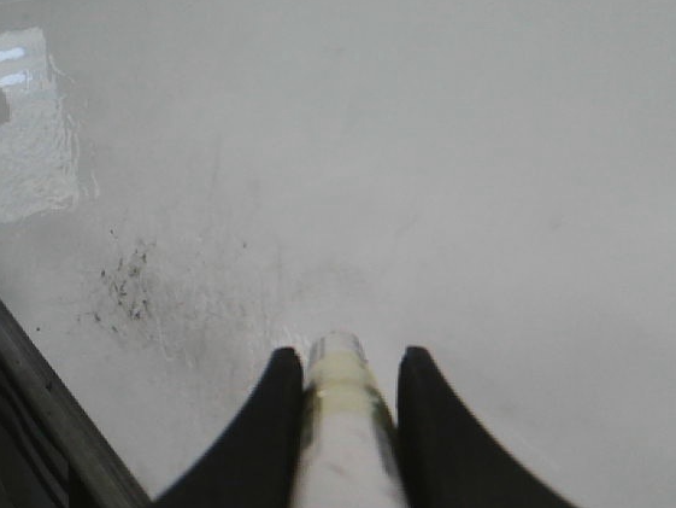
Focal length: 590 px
estimated 3D distance, point (574, 167) to point (638, 268): 5 centimeters.
point (575, 12) camera depth: 26 centimeters.
depth reading for point (322, 216): 30 centimeters.
camera range to point (574, 167): 24 centimeters.
point (605, 502) distance from lens: 20 centimeters.
viewer distance to point (638, 268): 22 centimeters.
point (404, 206) vs point (646, 355) nearer camera: Point (646, 355).
distance from point (322, 216) to point (404, 206): 4 centimeters.
